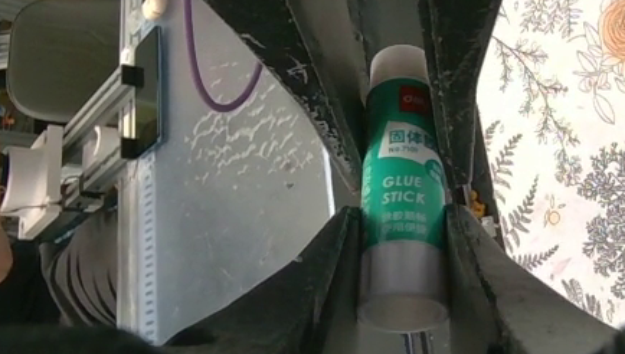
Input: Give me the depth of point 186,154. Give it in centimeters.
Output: 74.0 cm, roughly.
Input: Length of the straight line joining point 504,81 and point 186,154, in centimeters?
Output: Roughly 44.5 cm.
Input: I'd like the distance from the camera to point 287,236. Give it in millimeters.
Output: 557 mm.
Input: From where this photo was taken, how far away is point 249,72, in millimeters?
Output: Around 644 mm.
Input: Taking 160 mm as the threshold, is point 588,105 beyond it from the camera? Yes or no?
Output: yes
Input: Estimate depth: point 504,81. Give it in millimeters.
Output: That's 382 mm.
